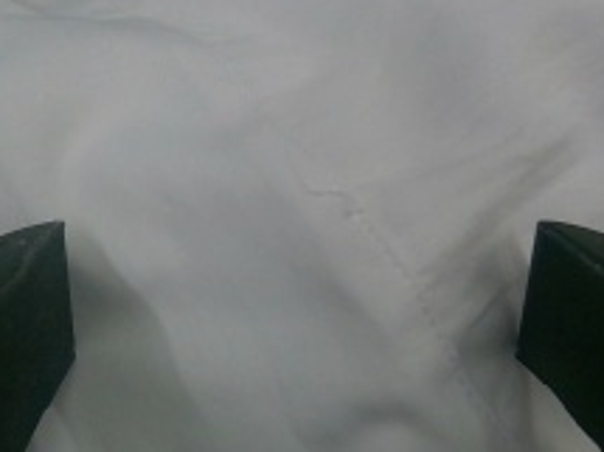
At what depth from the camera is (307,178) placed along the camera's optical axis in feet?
0.328

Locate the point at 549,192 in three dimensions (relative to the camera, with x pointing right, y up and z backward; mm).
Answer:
(44, 6, -114)

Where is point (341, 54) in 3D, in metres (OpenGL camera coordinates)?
(0.009, 0.041, -0.145)

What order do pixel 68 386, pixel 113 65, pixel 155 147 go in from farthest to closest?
1. pixel 113 65
2. pixel 155 147
3. pixel 68 386

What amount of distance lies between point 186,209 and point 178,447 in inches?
1.42

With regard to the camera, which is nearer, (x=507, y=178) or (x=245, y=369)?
(x=245, y=369)

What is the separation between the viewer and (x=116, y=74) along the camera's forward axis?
0.129 m

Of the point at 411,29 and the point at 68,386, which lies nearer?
the point at 68,386

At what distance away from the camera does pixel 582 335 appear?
8.0 centimetres

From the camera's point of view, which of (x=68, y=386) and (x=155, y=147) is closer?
(x=68, y=386)

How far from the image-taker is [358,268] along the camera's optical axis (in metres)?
0.095

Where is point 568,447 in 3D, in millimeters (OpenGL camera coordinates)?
(36, -30, -87)

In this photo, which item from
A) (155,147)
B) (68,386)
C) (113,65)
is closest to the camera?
(68,386)

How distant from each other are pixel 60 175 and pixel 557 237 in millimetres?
84

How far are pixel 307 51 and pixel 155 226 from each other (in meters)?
0.069

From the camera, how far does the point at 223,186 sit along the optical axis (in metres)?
0.098

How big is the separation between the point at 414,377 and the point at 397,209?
0.027m

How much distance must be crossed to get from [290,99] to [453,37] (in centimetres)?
4.3

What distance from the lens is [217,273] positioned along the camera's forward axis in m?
0.093

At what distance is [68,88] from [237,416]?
0.263 feet

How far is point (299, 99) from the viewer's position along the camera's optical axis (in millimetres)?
136

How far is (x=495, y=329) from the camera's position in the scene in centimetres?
9.4

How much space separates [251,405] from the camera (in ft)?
0.278
